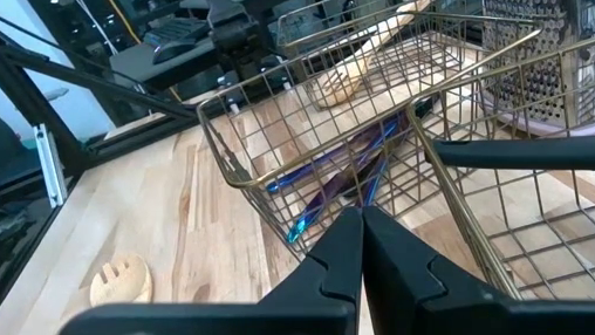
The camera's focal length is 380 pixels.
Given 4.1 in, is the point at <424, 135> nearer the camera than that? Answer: No.
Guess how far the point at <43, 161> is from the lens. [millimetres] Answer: The camera is 686 mm from the point at <43, 161>.
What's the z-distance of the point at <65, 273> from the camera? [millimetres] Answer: Around 476 mm.
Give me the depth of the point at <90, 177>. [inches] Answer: 28.0 in.
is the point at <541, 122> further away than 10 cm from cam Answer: Yes.
